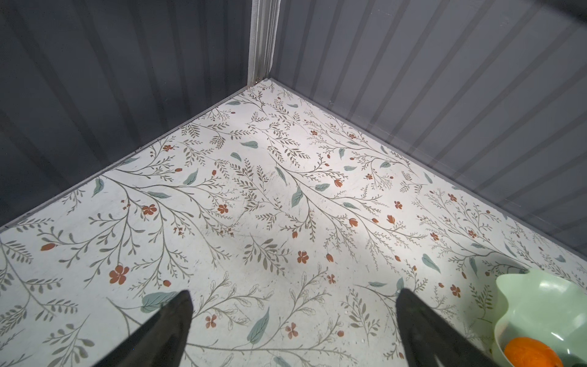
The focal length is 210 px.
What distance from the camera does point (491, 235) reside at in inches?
15.30

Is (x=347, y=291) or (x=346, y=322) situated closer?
(x=346, y=322)

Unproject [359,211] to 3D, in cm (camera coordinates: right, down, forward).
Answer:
(11.1, 4.5, 34.8)

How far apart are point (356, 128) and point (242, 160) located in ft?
0.935

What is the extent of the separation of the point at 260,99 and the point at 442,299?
1.548ft

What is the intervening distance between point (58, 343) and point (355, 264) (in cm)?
31.5

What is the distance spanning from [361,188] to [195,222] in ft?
0.915

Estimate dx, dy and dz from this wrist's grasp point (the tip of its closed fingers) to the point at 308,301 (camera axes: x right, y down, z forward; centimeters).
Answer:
(1.8, 8.2, 15.5)

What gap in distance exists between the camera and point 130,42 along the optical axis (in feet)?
0.927

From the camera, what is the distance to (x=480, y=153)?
0.438m

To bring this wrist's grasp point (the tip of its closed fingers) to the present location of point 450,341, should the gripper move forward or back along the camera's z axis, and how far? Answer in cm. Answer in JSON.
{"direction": "back", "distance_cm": 2.9}

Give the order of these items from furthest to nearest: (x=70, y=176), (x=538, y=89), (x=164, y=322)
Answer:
(x=538, y=89) > (x=70, y=176) > (x=164, y=322)

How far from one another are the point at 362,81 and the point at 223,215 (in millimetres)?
405

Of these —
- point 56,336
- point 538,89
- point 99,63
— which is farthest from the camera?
point 538,89

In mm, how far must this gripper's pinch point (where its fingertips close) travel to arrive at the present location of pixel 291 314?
169

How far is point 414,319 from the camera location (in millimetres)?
80

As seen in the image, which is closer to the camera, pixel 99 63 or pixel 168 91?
pixel 99 63

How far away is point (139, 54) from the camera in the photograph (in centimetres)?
30.0

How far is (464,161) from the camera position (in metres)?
0.462

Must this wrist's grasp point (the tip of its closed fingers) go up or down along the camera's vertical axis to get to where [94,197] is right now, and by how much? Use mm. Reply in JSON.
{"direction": "up", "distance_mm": 34}

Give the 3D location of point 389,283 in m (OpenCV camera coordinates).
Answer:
(0.133, 0.131, 0.286)

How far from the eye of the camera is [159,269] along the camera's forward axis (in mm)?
232

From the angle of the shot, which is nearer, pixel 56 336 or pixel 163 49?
pixel 56 336

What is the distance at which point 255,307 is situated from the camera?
0.232 meters

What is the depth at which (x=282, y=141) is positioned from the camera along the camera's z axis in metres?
0.403

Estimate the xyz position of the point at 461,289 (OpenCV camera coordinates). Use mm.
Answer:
(250, 148, 307)

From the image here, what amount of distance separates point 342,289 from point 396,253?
0.363 ft
